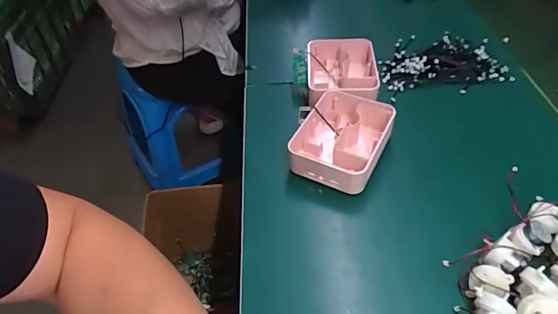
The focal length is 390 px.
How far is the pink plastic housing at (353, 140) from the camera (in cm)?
48.9
